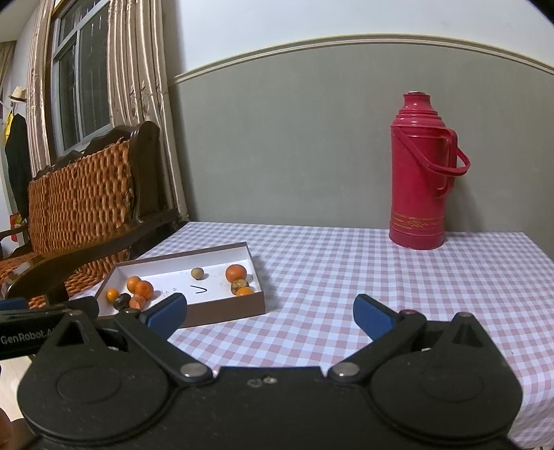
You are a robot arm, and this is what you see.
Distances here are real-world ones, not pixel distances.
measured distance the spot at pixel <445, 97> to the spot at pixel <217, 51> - 738 millimeters
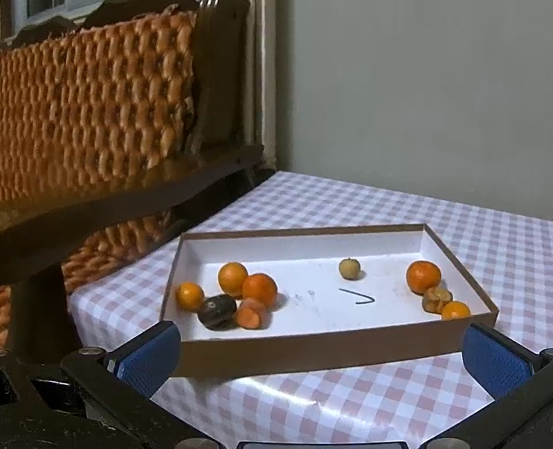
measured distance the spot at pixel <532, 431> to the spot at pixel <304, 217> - 651 millimeters
